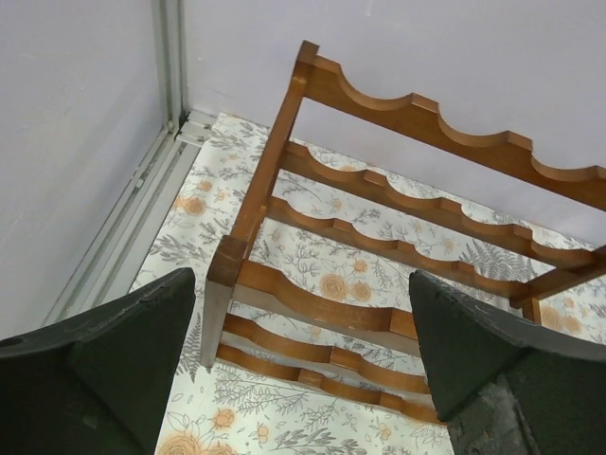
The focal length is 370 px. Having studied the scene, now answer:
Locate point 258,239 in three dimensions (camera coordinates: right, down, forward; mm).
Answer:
(-63, 12, 516)

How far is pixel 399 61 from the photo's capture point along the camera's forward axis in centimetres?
46.9

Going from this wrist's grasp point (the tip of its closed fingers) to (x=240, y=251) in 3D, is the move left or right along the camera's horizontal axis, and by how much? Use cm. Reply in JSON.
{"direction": "left", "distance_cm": 3.3}

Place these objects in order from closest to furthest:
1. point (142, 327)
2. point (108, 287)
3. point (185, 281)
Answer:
point (142, 327) < point (185, 281) < point (108, 287)

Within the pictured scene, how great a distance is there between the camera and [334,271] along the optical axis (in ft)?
1.712

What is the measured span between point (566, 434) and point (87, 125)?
0.461m

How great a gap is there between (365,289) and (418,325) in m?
0.387

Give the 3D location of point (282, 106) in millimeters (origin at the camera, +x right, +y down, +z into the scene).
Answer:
(-18, -101, 300)

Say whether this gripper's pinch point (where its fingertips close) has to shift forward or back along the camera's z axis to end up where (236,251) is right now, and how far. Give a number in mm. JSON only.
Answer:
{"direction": "forward", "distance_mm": 54}

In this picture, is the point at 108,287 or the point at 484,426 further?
the point at 108,287

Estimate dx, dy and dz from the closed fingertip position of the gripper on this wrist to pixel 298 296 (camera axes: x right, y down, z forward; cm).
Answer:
(-0.1, 2.0, 7.3)

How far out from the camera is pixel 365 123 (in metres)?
0.568

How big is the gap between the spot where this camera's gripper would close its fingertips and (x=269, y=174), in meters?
0.127

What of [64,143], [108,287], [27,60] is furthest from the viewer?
[108,287]

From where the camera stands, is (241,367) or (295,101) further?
(241,367)

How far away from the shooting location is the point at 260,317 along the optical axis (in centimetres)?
46.4

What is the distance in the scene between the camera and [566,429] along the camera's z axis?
0.063 meters

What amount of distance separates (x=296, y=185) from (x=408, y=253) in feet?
0.649

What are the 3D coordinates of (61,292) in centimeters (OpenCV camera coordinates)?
(-30.7, 7.7, 46.1)

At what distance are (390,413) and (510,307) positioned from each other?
0.879 ft

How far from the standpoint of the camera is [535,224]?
2.208 ft

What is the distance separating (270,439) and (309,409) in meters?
0.053

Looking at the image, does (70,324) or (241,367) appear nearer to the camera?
(70,324)

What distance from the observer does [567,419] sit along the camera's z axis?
6.2 centimetres

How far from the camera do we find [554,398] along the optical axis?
64 millimetres

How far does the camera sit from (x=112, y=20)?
37.4cm

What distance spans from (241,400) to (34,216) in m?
0.288
